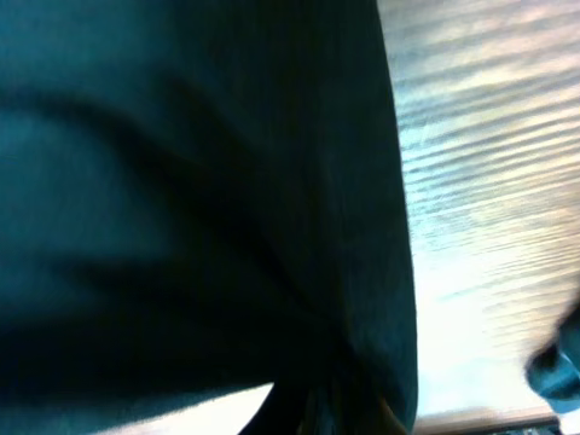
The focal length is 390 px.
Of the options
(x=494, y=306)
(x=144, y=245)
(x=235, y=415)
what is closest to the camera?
(x=144, y=245)

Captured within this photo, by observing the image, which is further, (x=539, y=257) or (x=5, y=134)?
(x=539, y=257)

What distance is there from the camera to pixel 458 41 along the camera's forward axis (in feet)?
0.299

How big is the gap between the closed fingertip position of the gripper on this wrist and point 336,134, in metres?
0.059

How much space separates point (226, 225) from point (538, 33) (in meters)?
0.104

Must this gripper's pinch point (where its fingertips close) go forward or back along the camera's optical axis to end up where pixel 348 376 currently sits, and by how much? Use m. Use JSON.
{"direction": "back", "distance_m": 0.024}

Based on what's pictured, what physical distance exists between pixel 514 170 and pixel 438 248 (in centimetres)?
4.0

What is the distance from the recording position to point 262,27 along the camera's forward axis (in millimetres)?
93

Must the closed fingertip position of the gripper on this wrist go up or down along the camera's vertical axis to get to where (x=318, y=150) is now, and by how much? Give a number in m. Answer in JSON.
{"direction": "up", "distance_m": 0.053}

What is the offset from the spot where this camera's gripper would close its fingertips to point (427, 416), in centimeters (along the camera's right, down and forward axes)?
(9.0, 10.8, 17.8)

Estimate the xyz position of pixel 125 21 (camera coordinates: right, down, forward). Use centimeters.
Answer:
(-3.7, -4.4, 9.0)

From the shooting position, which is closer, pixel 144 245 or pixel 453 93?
pixel 453 93

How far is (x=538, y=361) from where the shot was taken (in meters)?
0.208

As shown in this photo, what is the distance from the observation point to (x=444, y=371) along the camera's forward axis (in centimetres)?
22.0

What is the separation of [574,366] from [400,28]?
0.590ft

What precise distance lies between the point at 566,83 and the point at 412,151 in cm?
4.3

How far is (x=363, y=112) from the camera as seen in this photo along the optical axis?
4.09 inches

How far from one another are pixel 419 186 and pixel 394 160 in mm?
17

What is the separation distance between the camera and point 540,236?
139 mm

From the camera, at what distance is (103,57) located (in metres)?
0.097

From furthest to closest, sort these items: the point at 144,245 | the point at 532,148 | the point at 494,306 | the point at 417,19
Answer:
the point at 494,306, the point at 144,245, the point at 532,148, the point at 417,19

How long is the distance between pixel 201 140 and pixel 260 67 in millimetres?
28

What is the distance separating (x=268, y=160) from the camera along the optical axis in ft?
0.381

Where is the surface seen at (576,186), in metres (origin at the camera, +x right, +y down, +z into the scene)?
(0.095, -0.010, 0.121)

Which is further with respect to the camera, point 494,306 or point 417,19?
point 494,306

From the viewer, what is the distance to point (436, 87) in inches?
3.92

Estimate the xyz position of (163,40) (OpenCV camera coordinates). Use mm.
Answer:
(-29, -42, 94)
